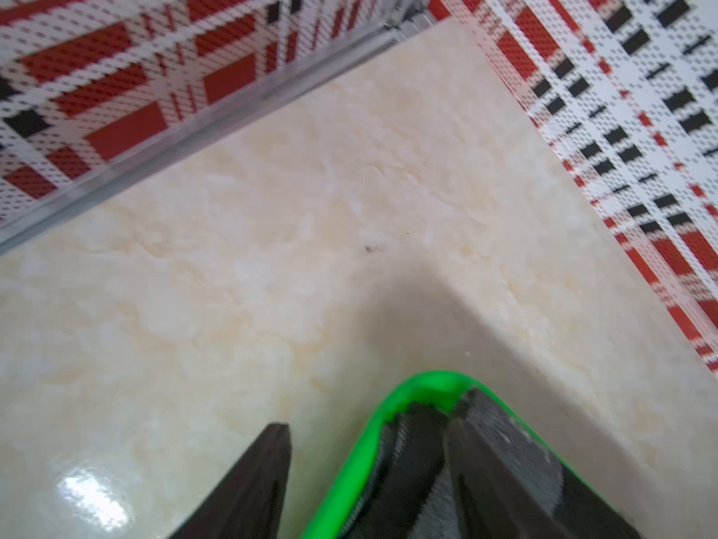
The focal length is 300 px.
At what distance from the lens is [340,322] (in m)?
0.295

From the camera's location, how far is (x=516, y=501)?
0.062 meters

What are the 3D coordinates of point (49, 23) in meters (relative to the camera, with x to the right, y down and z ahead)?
(-0.203, -0.151, 0.200)

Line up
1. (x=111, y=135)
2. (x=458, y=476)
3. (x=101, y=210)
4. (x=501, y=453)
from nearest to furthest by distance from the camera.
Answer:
1. (x=458, y=476)
2. (x=501, y=453)
3. (x=101, y=210)
4. (x=111, y=135)

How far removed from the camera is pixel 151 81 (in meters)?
0.275

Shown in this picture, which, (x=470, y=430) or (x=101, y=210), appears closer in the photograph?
(x=470, y=430)

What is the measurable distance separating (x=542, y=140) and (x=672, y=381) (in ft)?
1.253

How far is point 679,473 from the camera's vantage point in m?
0.397

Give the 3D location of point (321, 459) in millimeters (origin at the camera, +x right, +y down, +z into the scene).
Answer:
(-33, 155, 265)

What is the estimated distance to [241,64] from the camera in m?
0.328

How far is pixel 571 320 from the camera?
392 millimetres

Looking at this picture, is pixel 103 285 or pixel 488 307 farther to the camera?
pixel 488 307

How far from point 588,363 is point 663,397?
14.8 cm

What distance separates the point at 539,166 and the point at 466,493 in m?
0.470

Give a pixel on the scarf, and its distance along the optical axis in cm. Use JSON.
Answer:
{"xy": [409, 448], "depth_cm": 18.3}

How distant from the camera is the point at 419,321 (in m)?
0.322

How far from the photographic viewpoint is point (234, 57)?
318mm

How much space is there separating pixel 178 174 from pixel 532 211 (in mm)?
425
